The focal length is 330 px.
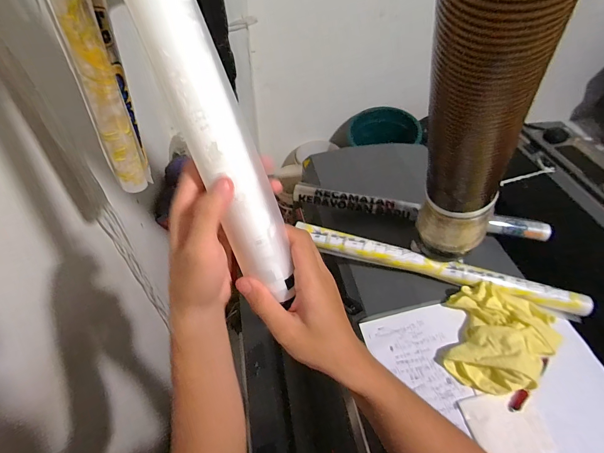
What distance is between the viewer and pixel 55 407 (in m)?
0.699

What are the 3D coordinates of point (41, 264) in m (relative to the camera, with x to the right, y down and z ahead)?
(-0.513, 0.076, 0.663)

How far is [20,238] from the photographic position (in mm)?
609

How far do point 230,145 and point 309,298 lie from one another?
0.480 ft

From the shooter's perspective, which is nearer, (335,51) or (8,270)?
(8,270)

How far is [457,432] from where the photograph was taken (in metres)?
0.364

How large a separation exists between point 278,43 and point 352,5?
31.1 cm

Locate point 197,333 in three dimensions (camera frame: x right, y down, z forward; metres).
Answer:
(-0.094, 0.097, 0.297)

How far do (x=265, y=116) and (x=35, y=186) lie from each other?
0.987 m

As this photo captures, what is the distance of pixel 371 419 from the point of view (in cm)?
33.9

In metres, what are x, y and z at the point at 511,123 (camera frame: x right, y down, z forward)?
(0.253, -0.125, 0.396)

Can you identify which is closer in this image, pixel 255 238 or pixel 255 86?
pixel 255 238

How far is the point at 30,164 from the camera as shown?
63.0 cm

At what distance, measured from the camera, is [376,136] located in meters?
1.469

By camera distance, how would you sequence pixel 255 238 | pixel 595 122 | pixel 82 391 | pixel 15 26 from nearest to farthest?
pixel 255 238
pixel 15 26
pixel 82 391
pixel 595 122

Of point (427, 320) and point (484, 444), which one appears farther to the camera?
point (427, 320)

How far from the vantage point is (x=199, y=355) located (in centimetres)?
31.3

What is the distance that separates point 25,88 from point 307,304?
65.8 cm

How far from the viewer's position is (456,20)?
0.954 ft

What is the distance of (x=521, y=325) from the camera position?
57.3cm

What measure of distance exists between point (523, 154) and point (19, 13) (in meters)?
1.179

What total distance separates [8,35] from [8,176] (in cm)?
22.7

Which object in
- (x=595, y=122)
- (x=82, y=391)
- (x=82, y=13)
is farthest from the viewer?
(x=595, y=122)
